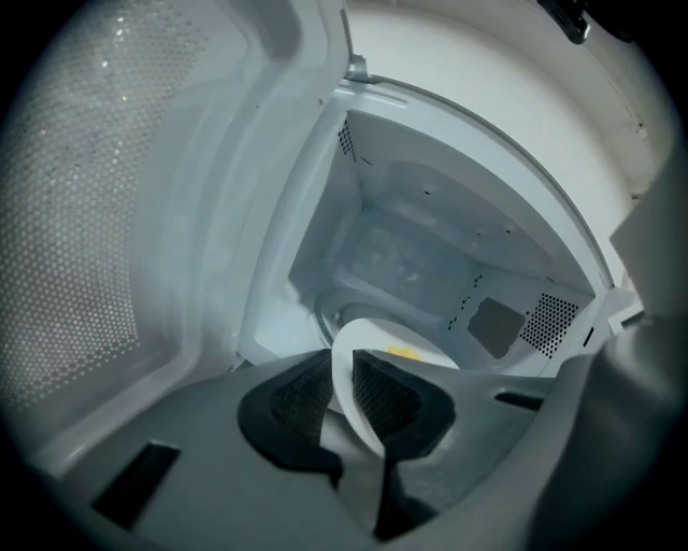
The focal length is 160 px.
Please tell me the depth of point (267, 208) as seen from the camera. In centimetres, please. 7.9
